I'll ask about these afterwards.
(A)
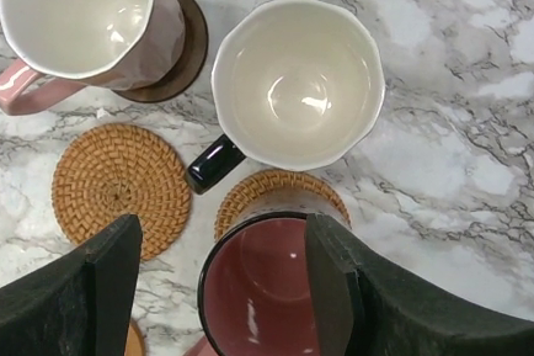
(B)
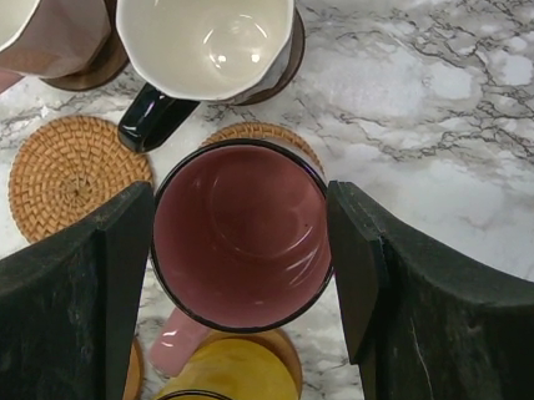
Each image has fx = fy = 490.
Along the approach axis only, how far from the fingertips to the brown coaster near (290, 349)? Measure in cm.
1.6 cm
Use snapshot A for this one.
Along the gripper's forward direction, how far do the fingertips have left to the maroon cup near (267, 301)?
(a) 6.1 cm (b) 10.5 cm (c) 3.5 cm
(a)
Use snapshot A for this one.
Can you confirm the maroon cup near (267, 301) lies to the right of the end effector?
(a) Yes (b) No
(a)
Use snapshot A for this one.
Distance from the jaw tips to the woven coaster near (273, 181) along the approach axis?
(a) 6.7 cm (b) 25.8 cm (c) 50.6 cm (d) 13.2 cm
(d)
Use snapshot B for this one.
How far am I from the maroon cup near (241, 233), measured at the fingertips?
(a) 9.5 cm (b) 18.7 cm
(b)
